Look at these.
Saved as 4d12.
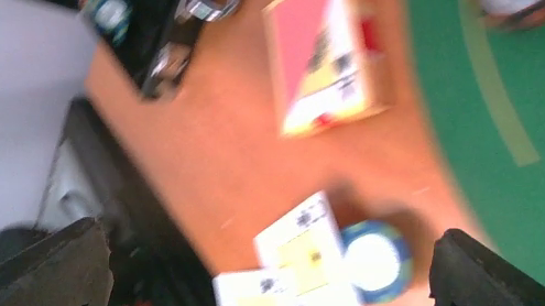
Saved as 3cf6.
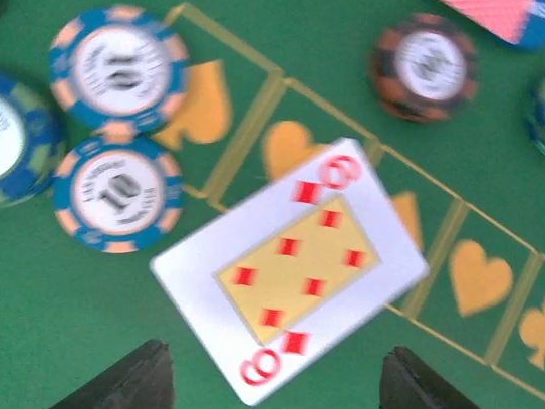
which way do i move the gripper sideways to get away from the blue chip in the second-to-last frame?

Left.

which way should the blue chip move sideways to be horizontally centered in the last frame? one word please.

Right.

